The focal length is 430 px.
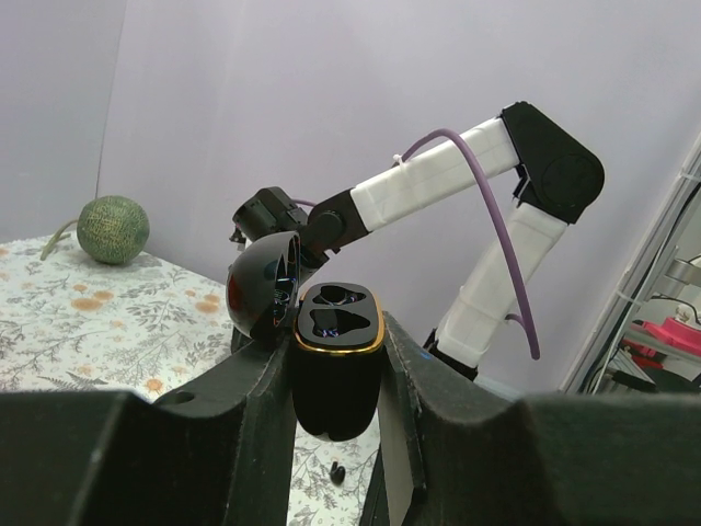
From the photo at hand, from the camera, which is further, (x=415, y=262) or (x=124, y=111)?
(x=124, y=111)

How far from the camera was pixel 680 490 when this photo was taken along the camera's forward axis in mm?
31

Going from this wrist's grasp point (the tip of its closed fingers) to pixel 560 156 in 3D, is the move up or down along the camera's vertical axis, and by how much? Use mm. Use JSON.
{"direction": "up", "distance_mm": 127}

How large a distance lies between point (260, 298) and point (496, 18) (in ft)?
2.466

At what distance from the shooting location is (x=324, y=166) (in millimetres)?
800

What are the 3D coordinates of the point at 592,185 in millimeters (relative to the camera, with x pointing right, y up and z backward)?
(245, 79, -416)

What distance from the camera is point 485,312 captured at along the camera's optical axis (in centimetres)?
48.5

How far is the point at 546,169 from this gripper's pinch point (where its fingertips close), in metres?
0.361

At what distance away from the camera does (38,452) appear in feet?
0.105

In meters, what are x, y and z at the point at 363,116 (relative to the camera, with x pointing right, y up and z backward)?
(0.038, 0.268, -0.764)

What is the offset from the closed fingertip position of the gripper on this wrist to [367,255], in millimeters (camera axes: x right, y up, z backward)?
(50, 39, -672)

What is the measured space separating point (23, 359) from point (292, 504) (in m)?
0.551

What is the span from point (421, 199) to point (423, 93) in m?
0.340

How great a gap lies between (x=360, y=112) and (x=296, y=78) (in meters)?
0.135

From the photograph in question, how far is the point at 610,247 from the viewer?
2.347 ft

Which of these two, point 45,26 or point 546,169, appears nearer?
point 546,169

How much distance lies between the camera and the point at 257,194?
0.532 meters

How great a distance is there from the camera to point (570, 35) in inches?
26.06

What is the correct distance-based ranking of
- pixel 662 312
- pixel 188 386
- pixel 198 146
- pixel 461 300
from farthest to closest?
pixel 662 312, pixel 198 146, pixel 461 300, pixel 188 386

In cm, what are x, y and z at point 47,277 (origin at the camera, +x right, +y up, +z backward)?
(-46.4, -1.7, -67.0)

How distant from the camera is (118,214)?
0.735m

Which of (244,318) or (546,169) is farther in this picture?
(546,169)

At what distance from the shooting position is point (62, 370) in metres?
0.492

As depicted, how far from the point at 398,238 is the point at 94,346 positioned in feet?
1.694

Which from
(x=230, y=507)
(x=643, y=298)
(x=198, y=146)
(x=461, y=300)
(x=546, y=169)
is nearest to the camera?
(x=230, y=507)

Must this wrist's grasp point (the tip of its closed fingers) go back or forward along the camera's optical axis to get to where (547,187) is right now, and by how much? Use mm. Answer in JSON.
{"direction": "forward", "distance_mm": 276}
